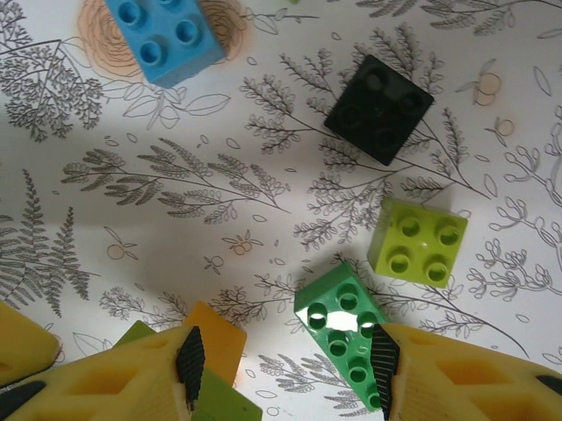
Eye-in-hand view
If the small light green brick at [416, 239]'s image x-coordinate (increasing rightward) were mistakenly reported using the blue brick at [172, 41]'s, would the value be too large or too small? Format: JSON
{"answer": "too small"}
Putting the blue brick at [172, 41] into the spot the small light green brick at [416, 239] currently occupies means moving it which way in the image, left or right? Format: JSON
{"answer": "right"}
